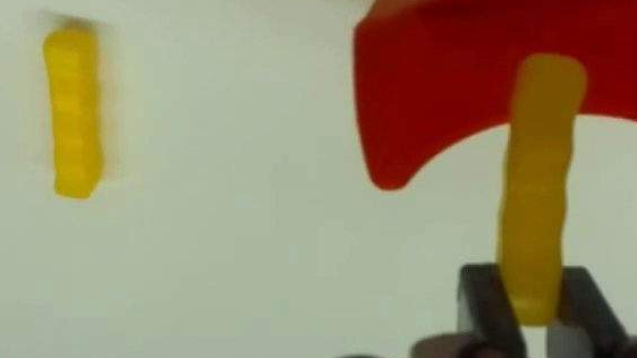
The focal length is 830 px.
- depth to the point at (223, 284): 287 millimetres
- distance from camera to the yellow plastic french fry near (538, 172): 155 millimetres
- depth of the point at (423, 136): 168 millimetres
